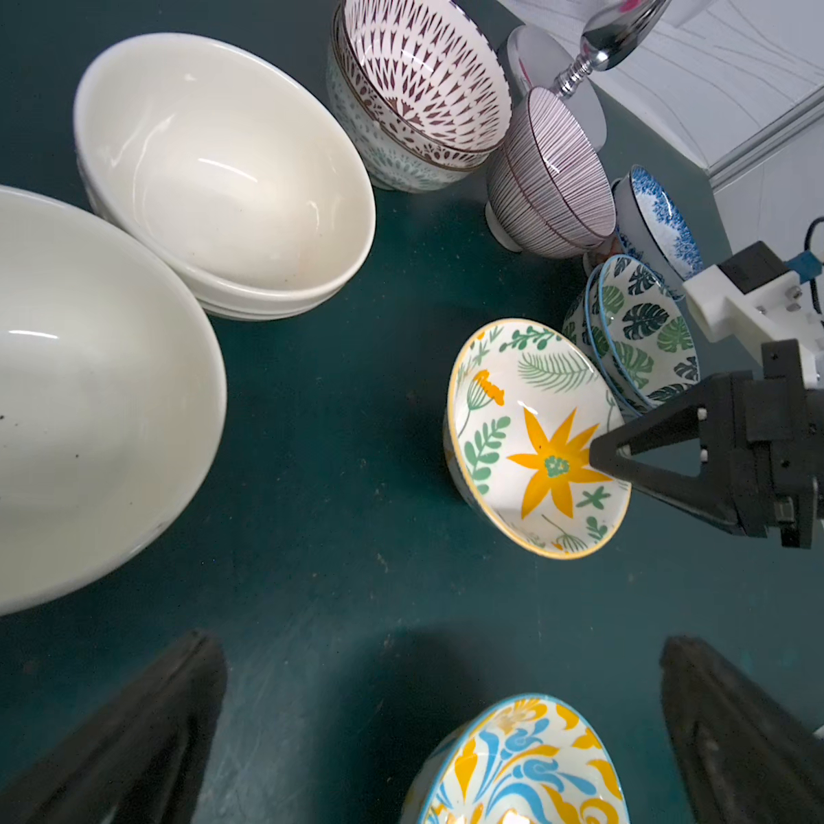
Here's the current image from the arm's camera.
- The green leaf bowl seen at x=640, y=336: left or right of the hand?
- Right.
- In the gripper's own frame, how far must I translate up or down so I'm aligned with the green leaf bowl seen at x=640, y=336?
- Down: 1.3 in.
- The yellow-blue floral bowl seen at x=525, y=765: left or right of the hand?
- Right.
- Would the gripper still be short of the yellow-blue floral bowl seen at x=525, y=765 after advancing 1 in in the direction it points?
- Yes.
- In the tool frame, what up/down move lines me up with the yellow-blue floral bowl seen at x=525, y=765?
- Down: 6.2 in.
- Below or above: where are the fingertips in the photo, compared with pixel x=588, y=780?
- Above.
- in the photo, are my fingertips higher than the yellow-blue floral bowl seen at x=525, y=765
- Yes.
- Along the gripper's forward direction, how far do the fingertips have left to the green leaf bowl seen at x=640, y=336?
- Approximately 11.4 in.
